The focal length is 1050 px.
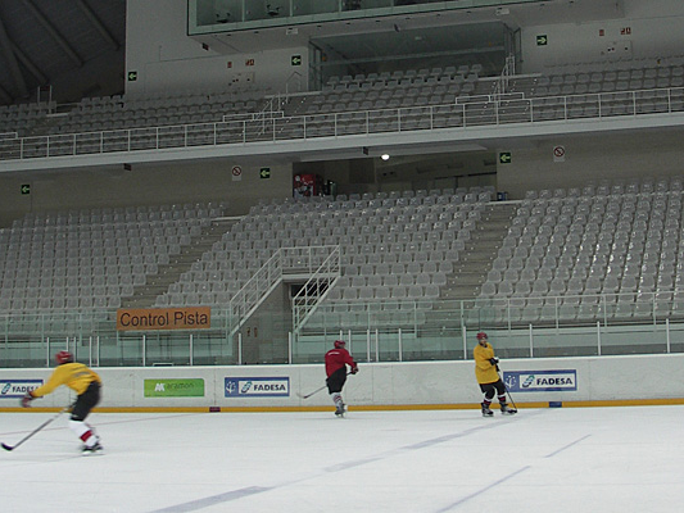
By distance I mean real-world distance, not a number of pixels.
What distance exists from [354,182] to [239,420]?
65.9ft

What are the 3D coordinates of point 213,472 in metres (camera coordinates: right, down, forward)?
(-1.05, 1.79, 8.79)

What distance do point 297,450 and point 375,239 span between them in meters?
16.2

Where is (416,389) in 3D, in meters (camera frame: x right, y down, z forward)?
(1.31, 2.33, 18.38)

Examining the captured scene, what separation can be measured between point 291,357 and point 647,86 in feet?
48.0

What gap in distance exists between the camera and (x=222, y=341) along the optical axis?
19460 mm

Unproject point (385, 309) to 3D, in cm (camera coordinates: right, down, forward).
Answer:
(79, 95, 1881)

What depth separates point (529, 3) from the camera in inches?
1165

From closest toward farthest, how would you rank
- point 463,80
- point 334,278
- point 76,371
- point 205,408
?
point 76,371 → point 205,408 → point 334,278 → point 463,80

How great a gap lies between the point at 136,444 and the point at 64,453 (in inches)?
40.2

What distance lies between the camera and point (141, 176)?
34067mm

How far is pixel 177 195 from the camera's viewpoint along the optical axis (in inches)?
1330

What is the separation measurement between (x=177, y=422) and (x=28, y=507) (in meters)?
9.27

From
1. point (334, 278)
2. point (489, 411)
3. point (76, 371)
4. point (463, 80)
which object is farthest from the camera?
point (463, 80)

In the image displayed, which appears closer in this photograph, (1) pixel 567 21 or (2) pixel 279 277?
(2) pixel 279 277

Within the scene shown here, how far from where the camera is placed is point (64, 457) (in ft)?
36.0

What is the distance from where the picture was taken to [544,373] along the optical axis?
1781cm

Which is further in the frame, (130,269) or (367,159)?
(367,159)

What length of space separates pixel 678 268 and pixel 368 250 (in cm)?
777

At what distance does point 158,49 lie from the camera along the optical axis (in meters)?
35.5

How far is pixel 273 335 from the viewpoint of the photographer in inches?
753

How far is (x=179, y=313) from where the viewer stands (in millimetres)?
19620

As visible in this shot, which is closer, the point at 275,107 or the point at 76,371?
the point at 76,371
